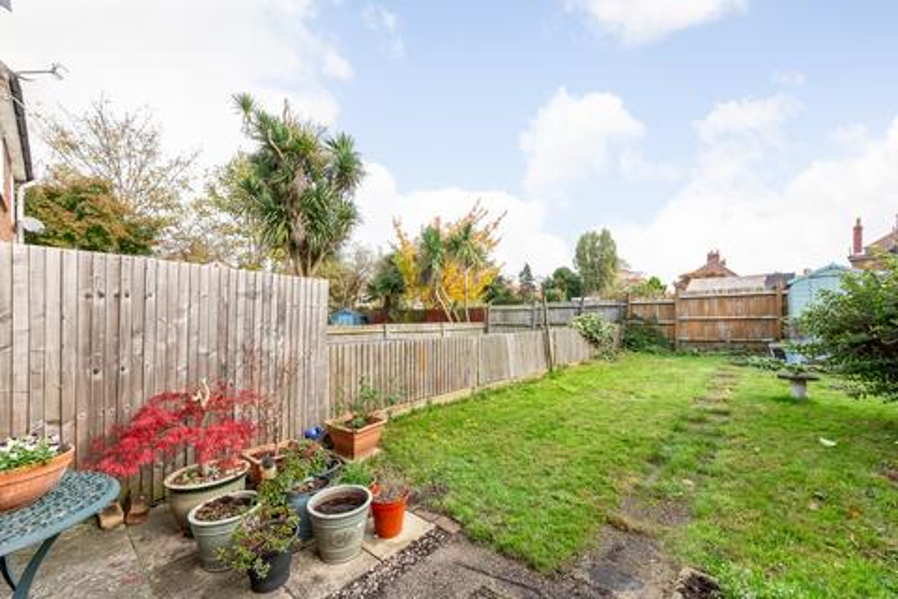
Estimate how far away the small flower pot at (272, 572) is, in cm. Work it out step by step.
Edge pixels: (247, 572), (290, 572)
Actual size ≈ 21.8 cm
Apparent size = 290 - 247 = 43 px
Focal length ≈ 360 px
Distance from the camera = focal length · actual size / apparent size = 360 · 21.8 / 43 = 182.5 cm
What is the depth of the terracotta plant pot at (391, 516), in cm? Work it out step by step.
Edge pixels: (389, 497), (389, 539)
Actual size ≈ 26.7 cm
Apparent size = 539 - 497 = 42 px
Distance from the camera = focal length · actual size / apparent size = 360 · 26.7 / 42 = 228.9 cm
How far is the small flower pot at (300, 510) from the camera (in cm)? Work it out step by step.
Edge pixels: (323, 476), (301, 541)
Actual size ≈ 43.0 cm
Apparent size = √((323 - 301)² + (541 - 476)²) = 69 px
Distance from the camera = focal length · actual size / apparent size = 360 · 43.0 / 69 = 224.3 cm
